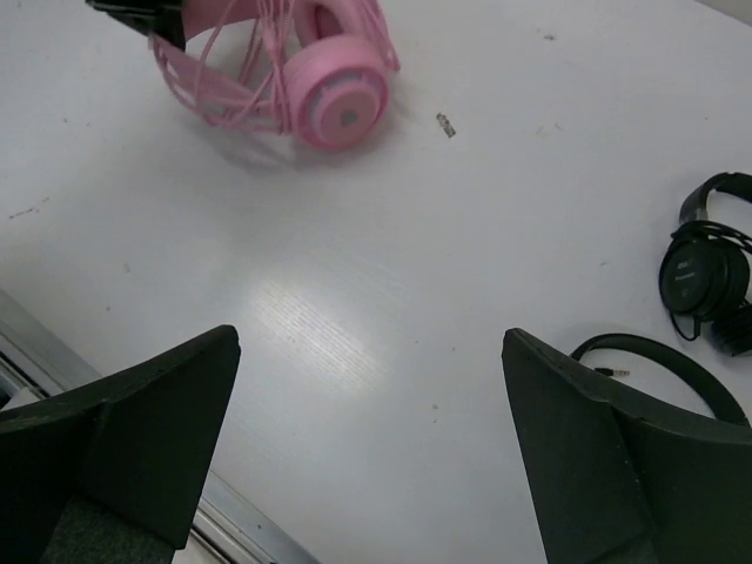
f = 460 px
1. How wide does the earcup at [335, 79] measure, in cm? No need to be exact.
Approx. 9 cm.
